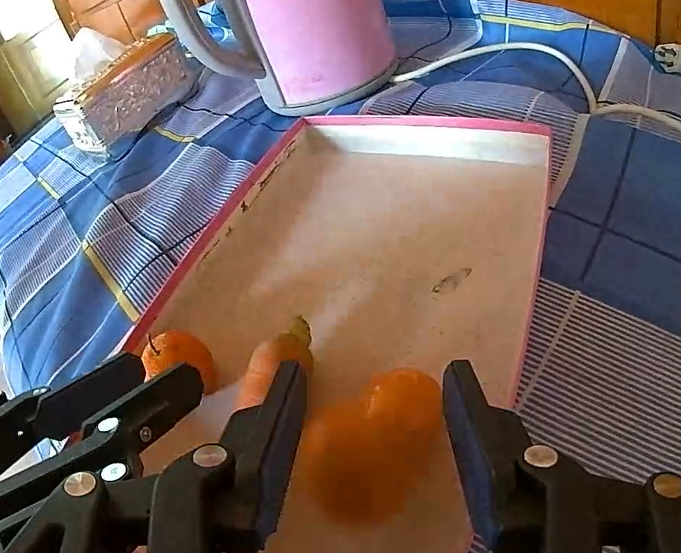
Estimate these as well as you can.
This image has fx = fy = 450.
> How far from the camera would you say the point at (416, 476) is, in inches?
6.4 inches
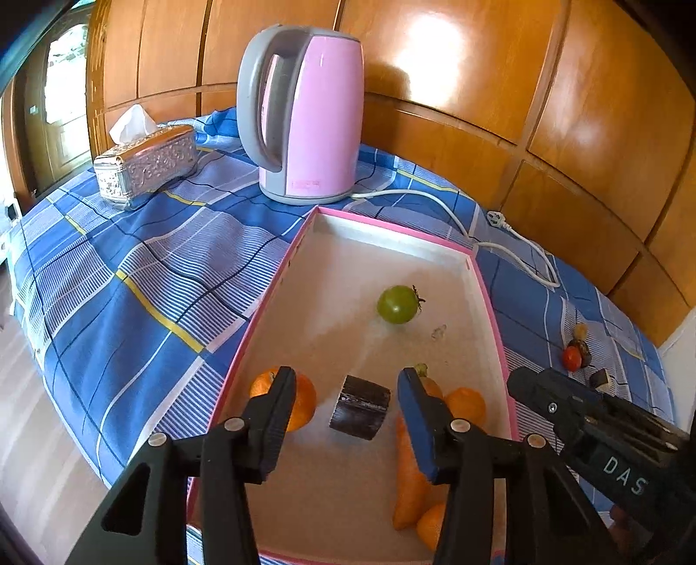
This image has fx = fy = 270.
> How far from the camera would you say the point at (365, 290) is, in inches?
9.6 inches
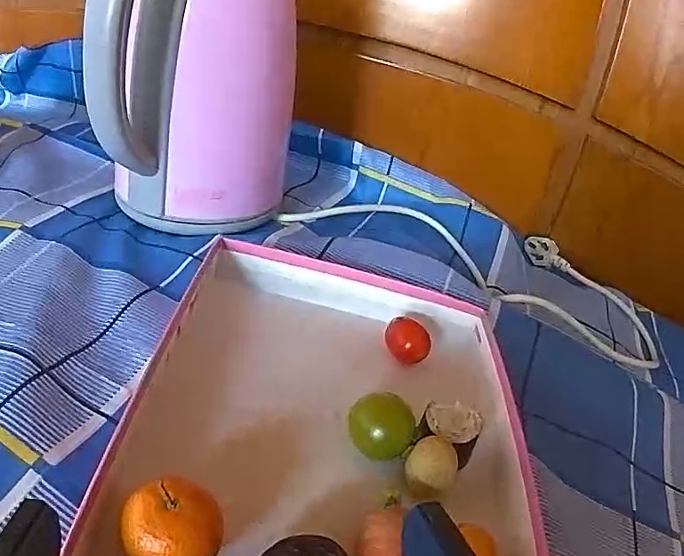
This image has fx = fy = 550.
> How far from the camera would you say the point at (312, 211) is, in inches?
19.2 inches
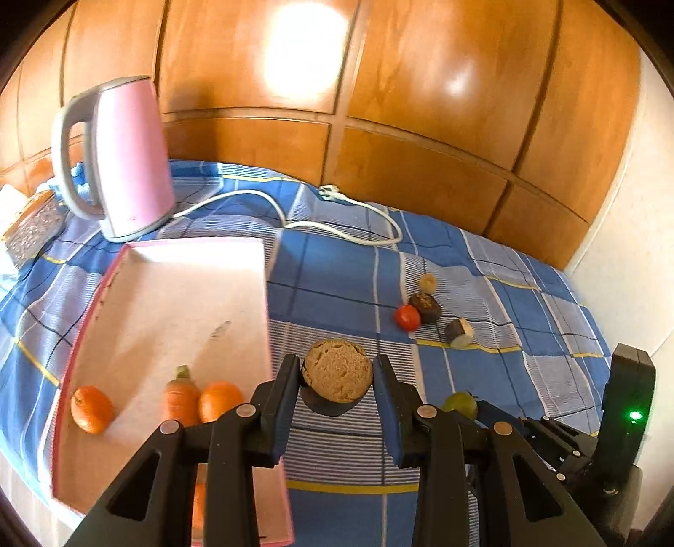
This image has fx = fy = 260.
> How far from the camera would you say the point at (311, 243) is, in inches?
12.9 inches
